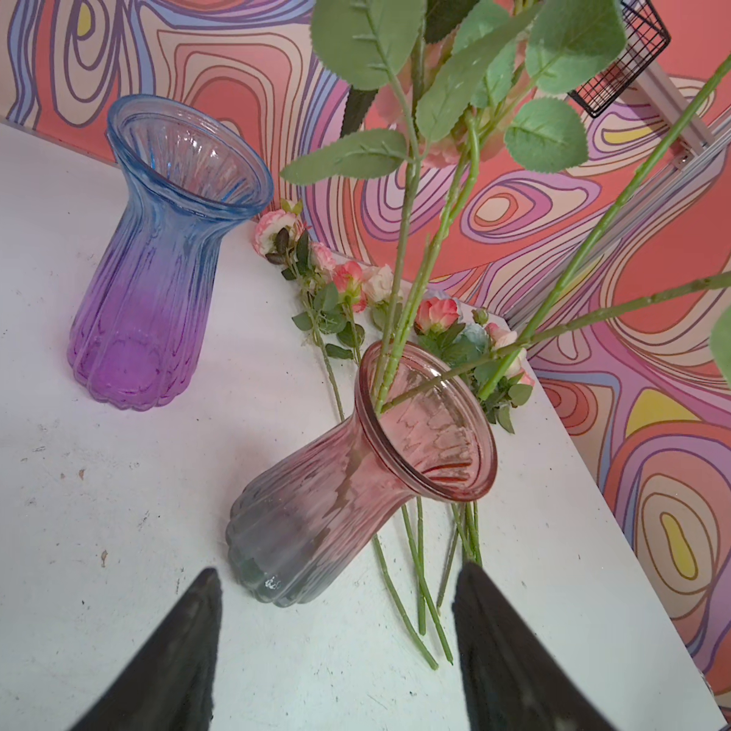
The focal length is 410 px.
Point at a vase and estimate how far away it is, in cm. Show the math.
Pixel: (195, 173)
Opposite edges: (147, 409), (198, 112)
Span in the image = sqrt((198 - 147)^2 + (409 - 112)^2) = 301 px
Actual span: about 22.6 cm
Distance from the camera = focal length * actual span / span in the image = 410 * 22.6 / 301 = 30.8 cm
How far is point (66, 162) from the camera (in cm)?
50.8
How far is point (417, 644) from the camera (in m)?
0.379
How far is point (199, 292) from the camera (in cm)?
30.9
